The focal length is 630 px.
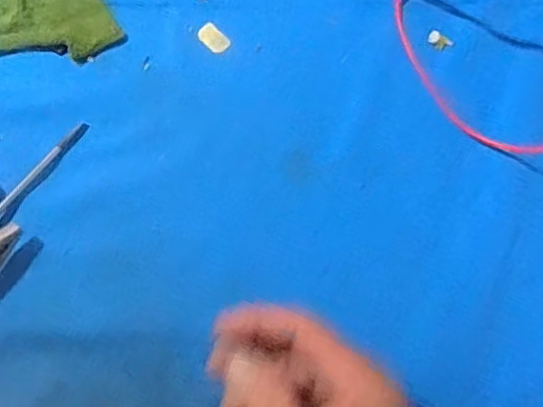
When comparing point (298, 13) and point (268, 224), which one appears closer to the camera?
point (268, 224)

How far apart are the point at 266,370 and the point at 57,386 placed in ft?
0.553

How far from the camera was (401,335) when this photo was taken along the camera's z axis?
466 millimetres

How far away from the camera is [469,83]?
515mm

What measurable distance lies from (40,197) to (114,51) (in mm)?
126

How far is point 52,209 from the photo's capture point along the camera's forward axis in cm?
43.4

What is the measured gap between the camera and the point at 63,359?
416 mm

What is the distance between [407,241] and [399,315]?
5.2 cm

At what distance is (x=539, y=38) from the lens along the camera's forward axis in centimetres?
54.0

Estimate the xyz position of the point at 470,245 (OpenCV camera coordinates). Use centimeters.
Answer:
(13.7, 2.7, 48.8)

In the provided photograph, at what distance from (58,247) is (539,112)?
1.236 ft

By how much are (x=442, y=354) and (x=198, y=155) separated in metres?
0.217

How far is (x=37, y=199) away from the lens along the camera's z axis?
43.1cm

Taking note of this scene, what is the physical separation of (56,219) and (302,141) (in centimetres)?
19.0

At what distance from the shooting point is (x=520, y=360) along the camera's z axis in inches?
19.05

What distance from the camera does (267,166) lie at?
1.552 feet

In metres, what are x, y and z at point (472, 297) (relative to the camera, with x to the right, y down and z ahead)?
(0.136, 0.064, 0.484)

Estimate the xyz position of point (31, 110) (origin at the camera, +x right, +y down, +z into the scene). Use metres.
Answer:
(-0.179, -0.069, 0.442)

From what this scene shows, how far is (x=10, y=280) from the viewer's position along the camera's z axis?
0.417m
